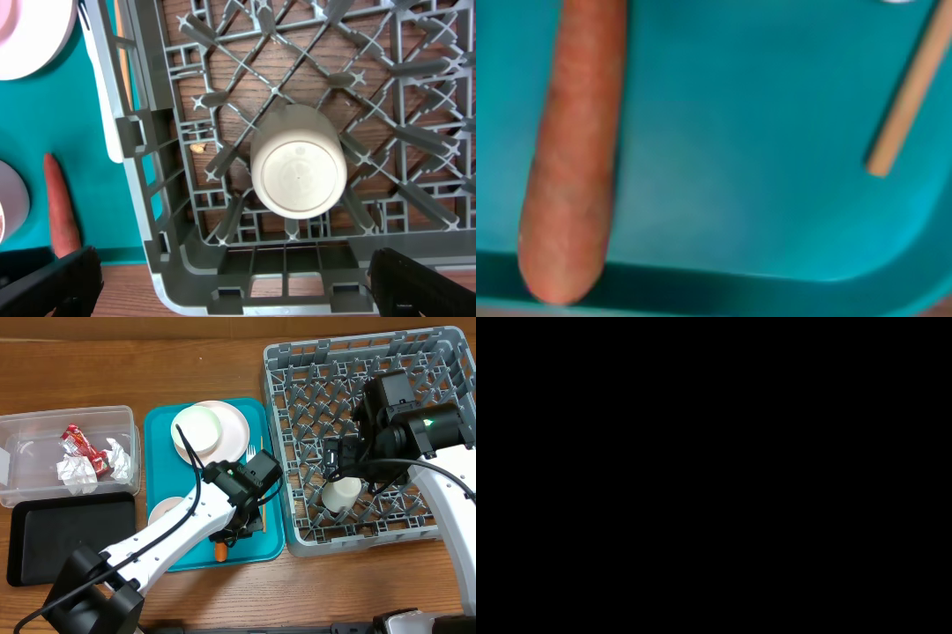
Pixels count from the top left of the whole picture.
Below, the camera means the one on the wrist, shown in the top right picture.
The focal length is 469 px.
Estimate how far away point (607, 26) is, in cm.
12.5
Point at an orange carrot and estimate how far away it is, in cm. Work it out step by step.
Location: (575, 119)
Edge pixels: (546, 105), (618, 115)
Size in the image = √((618 - 546)² + (115 - 105)²) = 73 px
Actual size ≈ 2.1 cm
Distance = focal length · actual size / size in the image = 469 · 2.1 / 73 = 13.5 cm
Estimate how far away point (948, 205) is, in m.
0.165
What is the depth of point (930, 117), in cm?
15.3
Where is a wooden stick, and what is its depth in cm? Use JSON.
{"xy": [931, 53], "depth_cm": 14.0}
